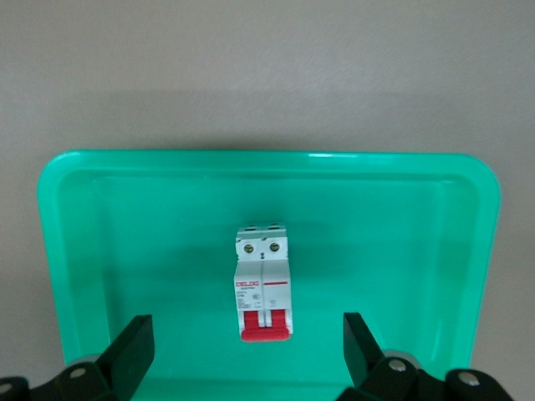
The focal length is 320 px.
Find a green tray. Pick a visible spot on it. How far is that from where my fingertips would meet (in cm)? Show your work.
Where the fingertips would meet: at (248, 319), depth ≈ 16.4 cm
Green tray: at (376, 235), depth ≈ 26.4 cm
Ahead = object depth - fingertip depth = 26.4 - 16.4 = 10.0 cm
Right of the fingertips ≈ 9.8 cm
Down from the fingertips ≈ -3.2 cm
Distance = √(ahead² + right² + down²) = √(10.0² + 9.8² + (-3.2)²) = 14.4 cm
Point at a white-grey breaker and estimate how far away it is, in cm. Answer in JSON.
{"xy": [265, 282], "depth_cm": 21.2}
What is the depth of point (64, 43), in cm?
23.3
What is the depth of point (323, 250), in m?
0.269
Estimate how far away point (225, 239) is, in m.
0.268
